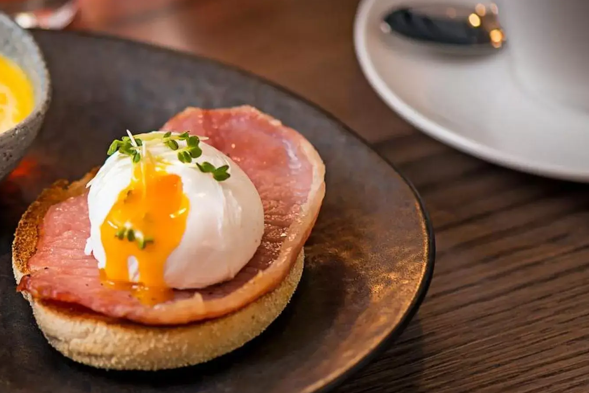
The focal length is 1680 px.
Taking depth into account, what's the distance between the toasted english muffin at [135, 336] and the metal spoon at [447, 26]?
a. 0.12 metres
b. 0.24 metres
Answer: b
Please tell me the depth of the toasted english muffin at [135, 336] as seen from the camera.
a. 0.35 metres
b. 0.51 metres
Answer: b
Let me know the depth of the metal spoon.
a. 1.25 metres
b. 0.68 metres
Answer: b
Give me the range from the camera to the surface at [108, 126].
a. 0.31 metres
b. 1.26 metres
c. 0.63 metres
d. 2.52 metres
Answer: c
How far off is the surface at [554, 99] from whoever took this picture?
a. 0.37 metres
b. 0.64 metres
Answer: b
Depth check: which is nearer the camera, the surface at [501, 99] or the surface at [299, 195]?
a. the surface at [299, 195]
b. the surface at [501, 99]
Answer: a
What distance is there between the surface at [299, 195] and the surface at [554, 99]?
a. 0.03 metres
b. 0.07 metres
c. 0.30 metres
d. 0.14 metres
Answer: d
